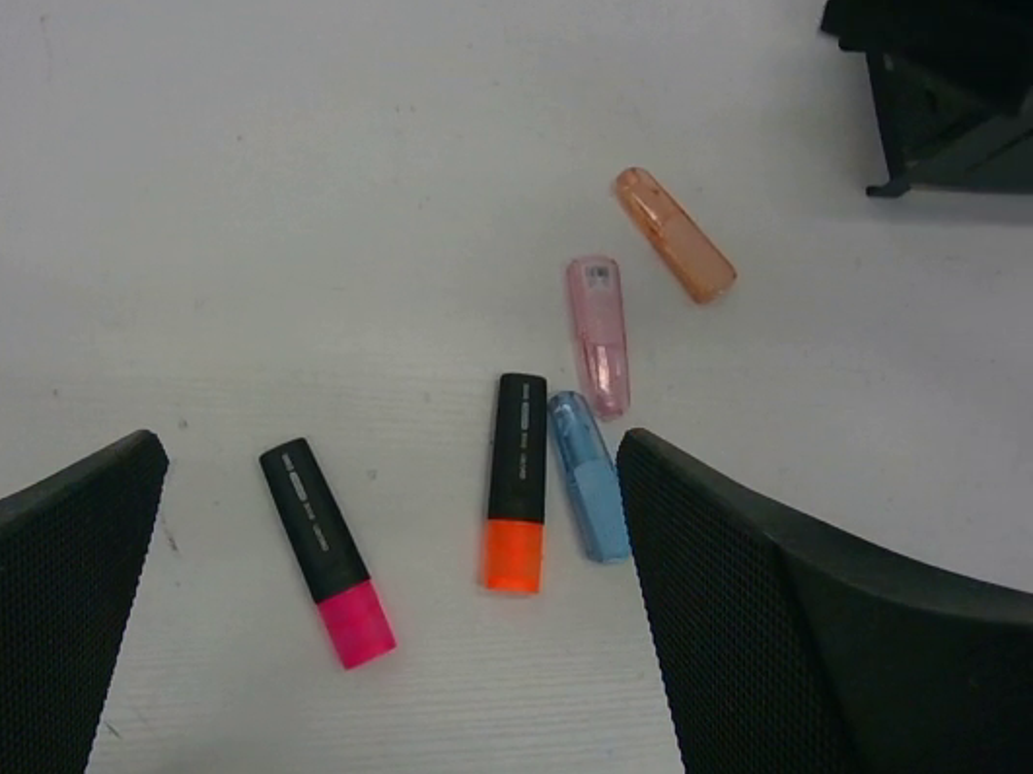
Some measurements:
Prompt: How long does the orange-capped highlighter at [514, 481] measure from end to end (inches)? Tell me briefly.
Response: Around 4.1 inches, longest side.

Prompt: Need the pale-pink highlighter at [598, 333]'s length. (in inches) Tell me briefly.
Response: 3.4 inches end to end.

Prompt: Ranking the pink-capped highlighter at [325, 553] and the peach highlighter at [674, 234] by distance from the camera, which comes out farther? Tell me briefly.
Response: The peach highlighter sits farther back.

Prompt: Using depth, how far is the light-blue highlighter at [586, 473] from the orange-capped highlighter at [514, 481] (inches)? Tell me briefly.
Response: Approximately 1.5 inches.

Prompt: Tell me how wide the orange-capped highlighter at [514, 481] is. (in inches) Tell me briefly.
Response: About 1.0 inches.

